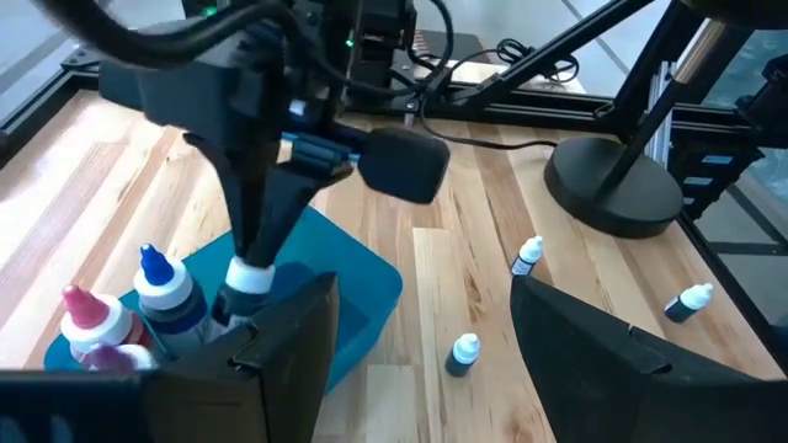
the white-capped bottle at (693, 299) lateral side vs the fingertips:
Right.
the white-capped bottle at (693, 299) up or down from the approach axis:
Down.
